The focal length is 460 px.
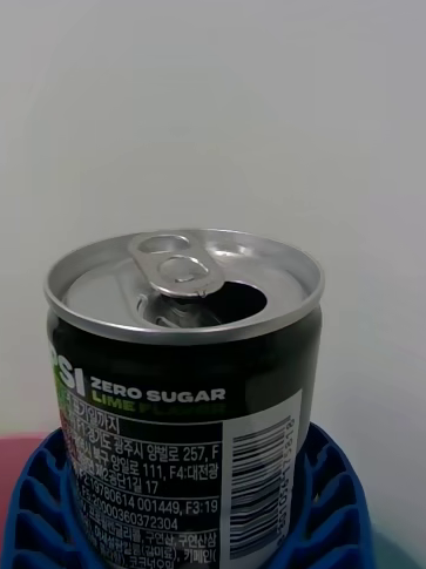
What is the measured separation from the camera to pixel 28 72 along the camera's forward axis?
0.244 meters

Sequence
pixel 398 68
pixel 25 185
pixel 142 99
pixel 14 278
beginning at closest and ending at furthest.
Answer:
pixel 398 68
pixel 142 99
pixel 25 185
pixel 14 278

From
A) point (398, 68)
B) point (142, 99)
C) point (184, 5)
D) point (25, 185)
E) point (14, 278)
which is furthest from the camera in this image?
point (14, 278)

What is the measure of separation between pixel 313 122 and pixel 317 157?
0.048 feet

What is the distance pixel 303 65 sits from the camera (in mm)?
189

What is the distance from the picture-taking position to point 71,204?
26.2 centimetres

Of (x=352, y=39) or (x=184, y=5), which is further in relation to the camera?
(x=184, y=5)

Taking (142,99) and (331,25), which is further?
(142,99)

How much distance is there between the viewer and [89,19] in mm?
220

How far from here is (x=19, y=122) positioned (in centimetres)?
25.8

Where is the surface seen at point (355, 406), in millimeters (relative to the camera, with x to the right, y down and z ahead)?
(69, 59, 230)

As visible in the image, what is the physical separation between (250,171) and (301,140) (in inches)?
1.05

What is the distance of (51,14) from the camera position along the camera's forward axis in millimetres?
227

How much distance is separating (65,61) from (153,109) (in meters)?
0.058

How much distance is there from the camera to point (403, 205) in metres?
0.192

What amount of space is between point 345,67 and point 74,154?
5.73 inches

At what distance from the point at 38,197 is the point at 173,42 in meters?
0.123

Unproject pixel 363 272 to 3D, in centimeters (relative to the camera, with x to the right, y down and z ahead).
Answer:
(6.6, -0.5, 20.7)

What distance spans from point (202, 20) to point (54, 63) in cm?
8.8

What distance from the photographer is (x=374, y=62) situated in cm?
17.9

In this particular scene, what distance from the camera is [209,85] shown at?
0.207m

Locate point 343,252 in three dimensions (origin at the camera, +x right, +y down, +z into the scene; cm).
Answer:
(5.7, -1.4, 20.8)
